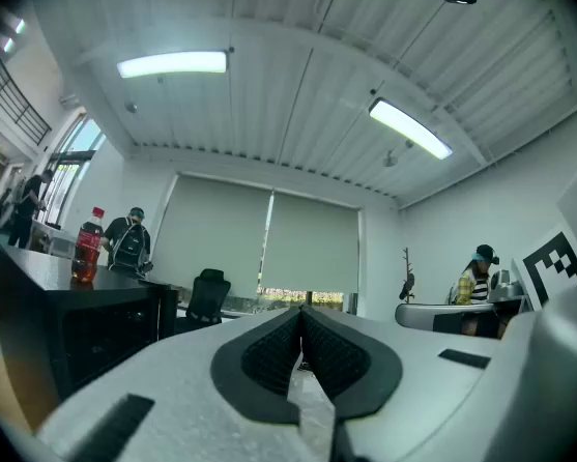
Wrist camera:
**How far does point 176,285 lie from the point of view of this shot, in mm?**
About 2024 mm.

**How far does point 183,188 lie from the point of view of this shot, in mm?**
About 2376 mm.

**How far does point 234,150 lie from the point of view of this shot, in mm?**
About 2303 mm.

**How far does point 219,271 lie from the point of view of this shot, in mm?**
About 2029 mm.

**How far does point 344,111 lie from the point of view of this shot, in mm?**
About 1457 mm.

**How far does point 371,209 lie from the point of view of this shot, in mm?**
About 2883 mm.

